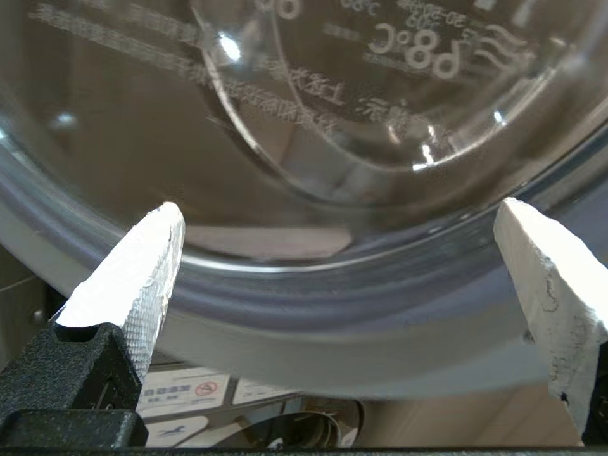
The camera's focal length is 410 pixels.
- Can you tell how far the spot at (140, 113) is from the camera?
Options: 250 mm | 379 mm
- 379 mm
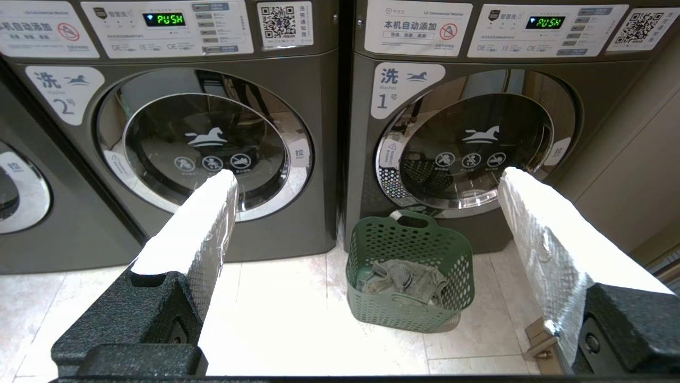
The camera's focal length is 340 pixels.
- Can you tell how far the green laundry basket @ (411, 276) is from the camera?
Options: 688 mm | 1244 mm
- 1244 mm
